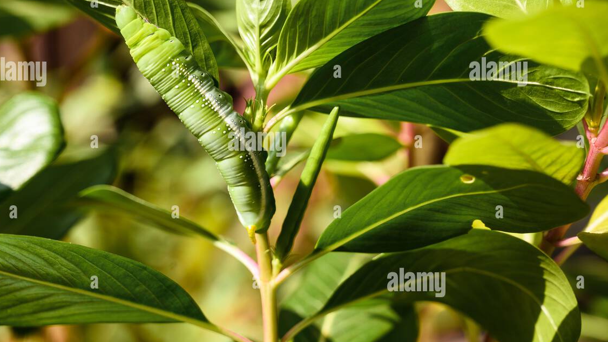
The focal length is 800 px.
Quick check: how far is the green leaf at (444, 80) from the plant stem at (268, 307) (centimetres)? 7 cm.
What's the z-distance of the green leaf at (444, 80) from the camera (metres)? 0.18 m.
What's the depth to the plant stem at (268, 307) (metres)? 0.19 m.
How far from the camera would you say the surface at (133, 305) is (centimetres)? 19 cm.
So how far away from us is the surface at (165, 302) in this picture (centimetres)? 19 cm.
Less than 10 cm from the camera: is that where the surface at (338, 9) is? No.
